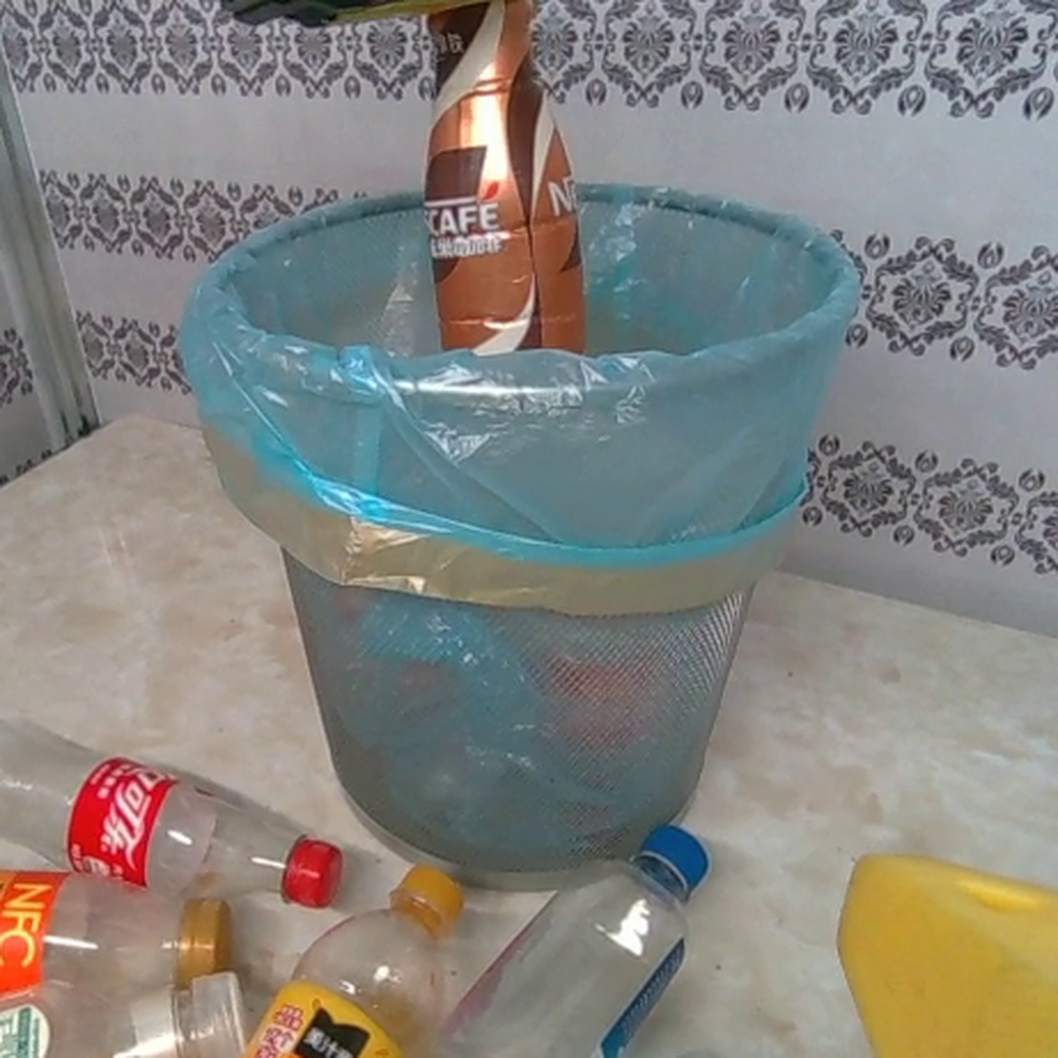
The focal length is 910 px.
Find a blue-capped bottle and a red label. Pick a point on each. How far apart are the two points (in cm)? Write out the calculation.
Blue-capped bottle: pixel (554, 1010), depth ≈ 36.5 cm
Red label: pixel (115, 808), depth ≈ 42.8 cm
Gap in the image plane ≈ 20.9 cm
Depth gap = 42.8 − 36.5 = 6.3 cm
Straight-line distance = √(gap in the image plane² + depth gap²) = √(20.9² + 6.3²) = 21.8 cm
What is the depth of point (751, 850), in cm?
46.4
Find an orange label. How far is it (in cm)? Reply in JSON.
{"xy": [19, 900], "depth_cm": 39.1}
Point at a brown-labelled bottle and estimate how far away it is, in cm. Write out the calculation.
Position in the image: (499, 177)
Edge pixels: (426, 184), (570, 172)
Size in pixels = √((570 − 426)² + (184 − 172)²) = 144 px
Actual size ≈ 5.5 cm
Distance = focal length × actual size ÷ size in pixels = 910 × 5.5 ÷ 144 = 34.8 cm
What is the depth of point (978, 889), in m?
0.081
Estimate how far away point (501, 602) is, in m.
0.320
